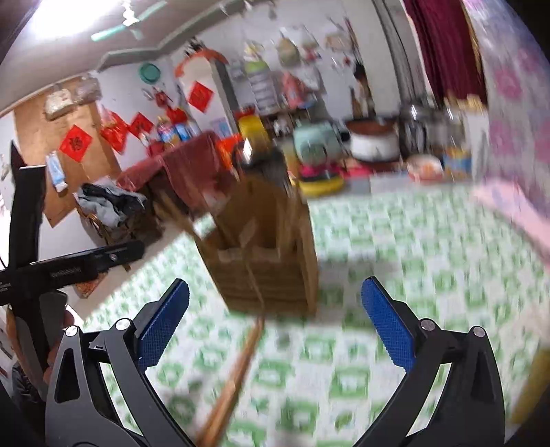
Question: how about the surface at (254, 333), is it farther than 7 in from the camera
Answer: Yes

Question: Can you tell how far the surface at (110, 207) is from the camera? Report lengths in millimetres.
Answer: 1420 mm

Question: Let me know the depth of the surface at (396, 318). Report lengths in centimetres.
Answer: 6.9 cm

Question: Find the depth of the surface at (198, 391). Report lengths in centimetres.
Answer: 19.0 cm

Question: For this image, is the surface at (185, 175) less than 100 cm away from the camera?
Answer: No

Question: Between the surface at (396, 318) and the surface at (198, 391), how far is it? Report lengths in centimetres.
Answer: 26.1 cm

